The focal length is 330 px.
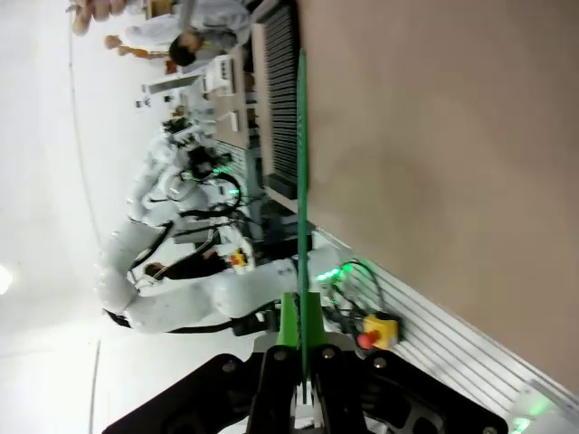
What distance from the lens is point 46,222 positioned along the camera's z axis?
13.219 feet

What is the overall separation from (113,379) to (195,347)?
1.05 metres

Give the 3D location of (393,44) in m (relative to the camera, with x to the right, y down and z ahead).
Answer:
(0.143, -0.252, 0.393)

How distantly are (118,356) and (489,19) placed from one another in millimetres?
4177

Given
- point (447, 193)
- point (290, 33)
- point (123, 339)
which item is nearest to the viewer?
point (447, 193)

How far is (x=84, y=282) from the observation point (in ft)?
15.08

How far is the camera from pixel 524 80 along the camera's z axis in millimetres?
235

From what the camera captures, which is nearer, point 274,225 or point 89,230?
point 274,225

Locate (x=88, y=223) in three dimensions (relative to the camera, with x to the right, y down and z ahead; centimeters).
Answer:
(-312.5, -0.8, 435.5)

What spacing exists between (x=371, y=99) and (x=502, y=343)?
0.40 m

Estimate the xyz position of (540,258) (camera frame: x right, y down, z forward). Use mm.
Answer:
(251, 34, 259)

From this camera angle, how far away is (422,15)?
1.070 ft

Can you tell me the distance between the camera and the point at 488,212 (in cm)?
31.8

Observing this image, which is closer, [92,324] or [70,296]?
[92,324]

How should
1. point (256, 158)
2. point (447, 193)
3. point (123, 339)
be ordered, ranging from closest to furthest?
point (447, 193) < point (256, 158) < point (123, 339)

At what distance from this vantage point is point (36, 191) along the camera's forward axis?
3.80m

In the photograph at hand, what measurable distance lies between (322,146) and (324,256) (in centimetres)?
40.5

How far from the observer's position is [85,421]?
2341 millimetres

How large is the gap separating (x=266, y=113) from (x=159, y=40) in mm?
2796

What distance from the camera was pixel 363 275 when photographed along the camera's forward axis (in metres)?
0.88

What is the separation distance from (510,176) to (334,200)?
398mm

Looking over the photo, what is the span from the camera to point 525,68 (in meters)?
0.23

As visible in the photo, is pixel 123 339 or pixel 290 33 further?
pixel 123 339
